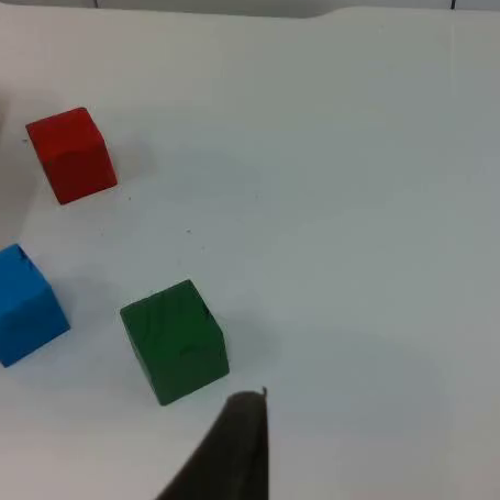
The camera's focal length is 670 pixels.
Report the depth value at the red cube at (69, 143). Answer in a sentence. The image puts the red cube at (69, 143) at a depth of 513 millimeters.
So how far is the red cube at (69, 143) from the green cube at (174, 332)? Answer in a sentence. The actual distance between the red cube at (69, 143) and the green cube at (174, 332) is close to 199 millimeters.
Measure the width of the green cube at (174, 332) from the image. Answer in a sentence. The width across the green cube at (174, 332) works out to 49 millimeters.
